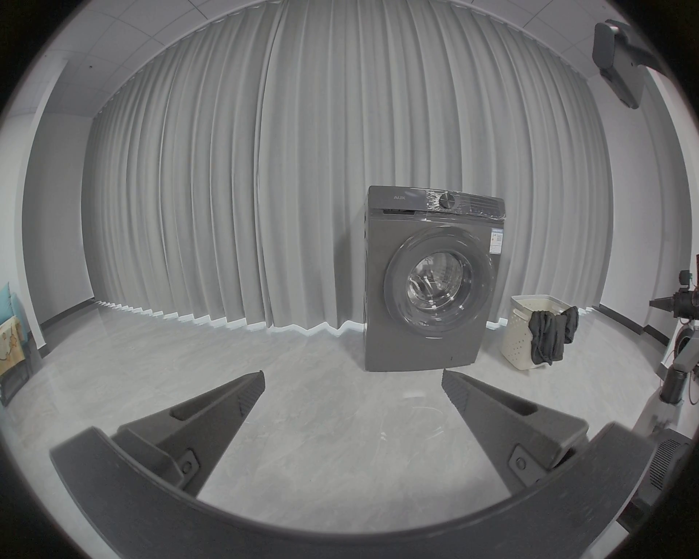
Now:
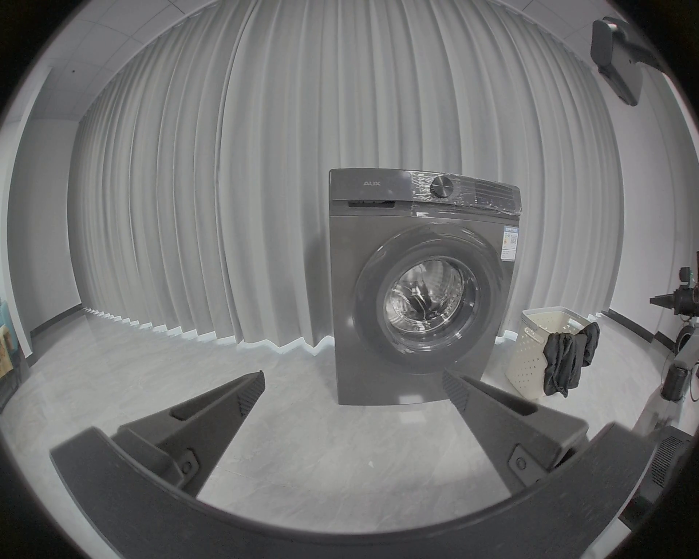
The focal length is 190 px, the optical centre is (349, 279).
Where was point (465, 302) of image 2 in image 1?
[463, 285]
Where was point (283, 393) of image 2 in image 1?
[316, 365]
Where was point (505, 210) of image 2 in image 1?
[492, 217]
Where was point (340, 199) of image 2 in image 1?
[375, 208]
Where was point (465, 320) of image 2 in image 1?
[464, 298]
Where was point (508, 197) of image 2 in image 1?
[495, 207]
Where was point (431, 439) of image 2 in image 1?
[441, 395]
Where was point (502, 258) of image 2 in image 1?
[491, 251]
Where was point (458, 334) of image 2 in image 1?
[459, 308]
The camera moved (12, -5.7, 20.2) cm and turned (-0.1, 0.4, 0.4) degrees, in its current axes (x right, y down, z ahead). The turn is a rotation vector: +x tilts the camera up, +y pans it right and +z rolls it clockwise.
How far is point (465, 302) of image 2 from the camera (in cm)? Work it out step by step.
Same point in image 1: (463, 285)
Lens distortion: too large to triangulate
Estimated depth ≈ 58.1 cm
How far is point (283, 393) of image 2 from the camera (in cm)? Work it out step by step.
Same point in image 1: (316, 365)
Lens distortion: too large to triangulate
Estimated depth ≈ 75.3 cm
